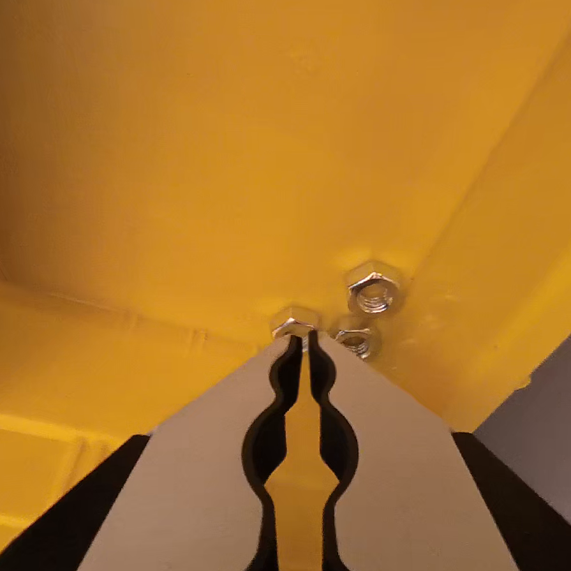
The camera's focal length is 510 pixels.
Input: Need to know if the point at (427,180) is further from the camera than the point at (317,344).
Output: yes
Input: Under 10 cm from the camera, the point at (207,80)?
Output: no
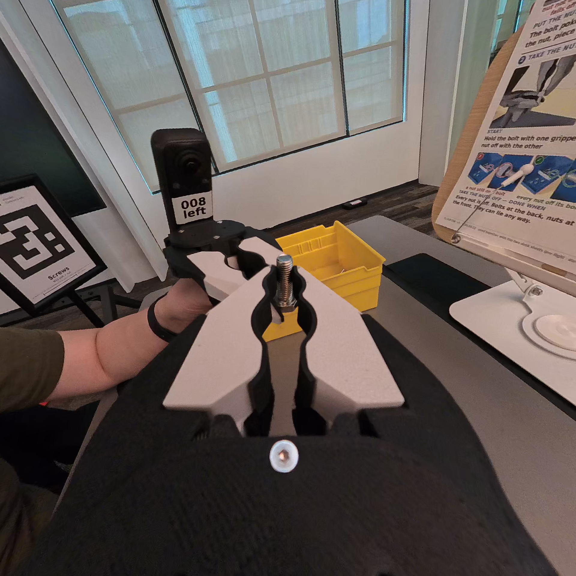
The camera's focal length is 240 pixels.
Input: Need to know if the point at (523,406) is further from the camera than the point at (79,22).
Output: no
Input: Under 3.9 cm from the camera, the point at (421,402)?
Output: no
